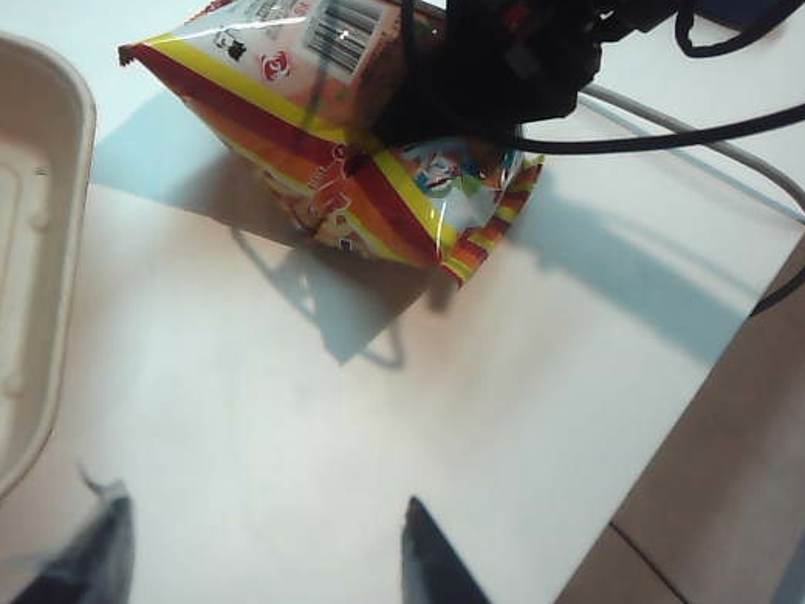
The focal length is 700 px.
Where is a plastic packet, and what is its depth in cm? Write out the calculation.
Pixel: (287, 65)
Edge pixels: (269, 189), (400, 49)
Apparent size = sqrt((400 - 269)**2 + (189 - 49)**2) = 192 px
Real size ~ 7.7 cm
Distance = focal length * real size / apparent size = 700 * 7.7 / 192 = 28.1 cm
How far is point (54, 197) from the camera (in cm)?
29.6
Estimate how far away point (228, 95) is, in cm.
25.7
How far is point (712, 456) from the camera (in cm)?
104.3
